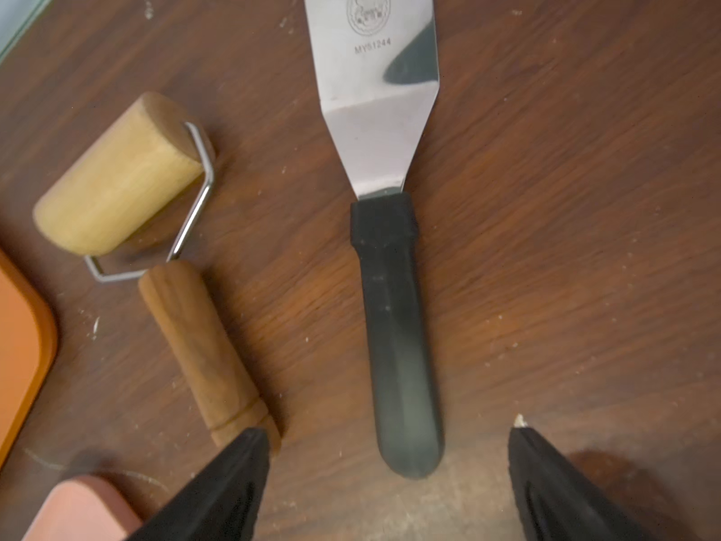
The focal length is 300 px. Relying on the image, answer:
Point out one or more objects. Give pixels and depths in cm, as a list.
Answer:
- wooden roller (124, 178): 15.9 cm
- metal spatula (395, 328): 14.2 cm

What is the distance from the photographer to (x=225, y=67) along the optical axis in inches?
7.11

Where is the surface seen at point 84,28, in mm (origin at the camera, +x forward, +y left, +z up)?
(209, 186, 152)

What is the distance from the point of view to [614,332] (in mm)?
135

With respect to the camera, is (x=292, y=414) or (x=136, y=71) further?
(x=136, y=71)

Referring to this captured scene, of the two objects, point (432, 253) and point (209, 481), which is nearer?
point (209, 481)

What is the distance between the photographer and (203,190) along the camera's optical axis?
17.0 cm

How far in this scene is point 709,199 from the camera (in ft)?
0.412

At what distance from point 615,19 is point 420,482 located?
224 millimetres

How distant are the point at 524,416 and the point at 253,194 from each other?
0.590 ft

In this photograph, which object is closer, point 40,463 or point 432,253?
point 432,253

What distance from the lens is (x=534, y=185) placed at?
142 mm

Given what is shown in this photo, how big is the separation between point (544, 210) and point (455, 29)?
9.3cm

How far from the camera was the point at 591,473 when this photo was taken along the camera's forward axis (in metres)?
0.138

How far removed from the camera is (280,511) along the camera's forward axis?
0.178m

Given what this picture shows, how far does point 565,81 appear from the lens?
0.452 feet

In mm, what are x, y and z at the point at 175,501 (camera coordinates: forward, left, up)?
(68, 41, -48)

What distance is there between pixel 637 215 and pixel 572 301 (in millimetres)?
44
